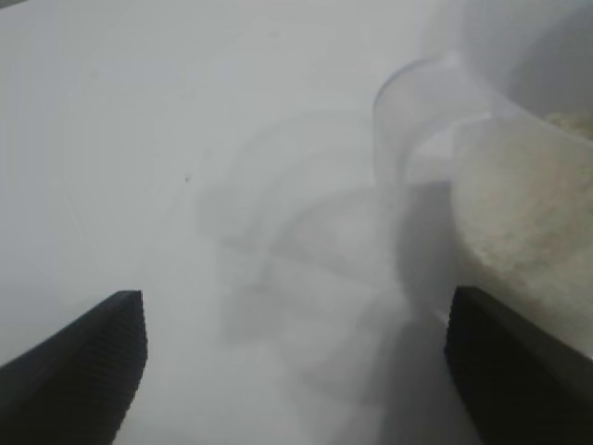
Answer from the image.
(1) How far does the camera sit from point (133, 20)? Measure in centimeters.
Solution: 29.9 cm
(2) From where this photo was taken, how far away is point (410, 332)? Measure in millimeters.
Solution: 141 mm
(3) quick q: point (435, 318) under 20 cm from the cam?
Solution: Yes
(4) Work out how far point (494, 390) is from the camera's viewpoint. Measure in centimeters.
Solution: 10.0 cm
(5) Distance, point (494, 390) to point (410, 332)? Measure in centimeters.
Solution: 4.2 cm
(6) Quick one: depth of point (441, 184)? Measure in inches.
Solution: 6.9 in
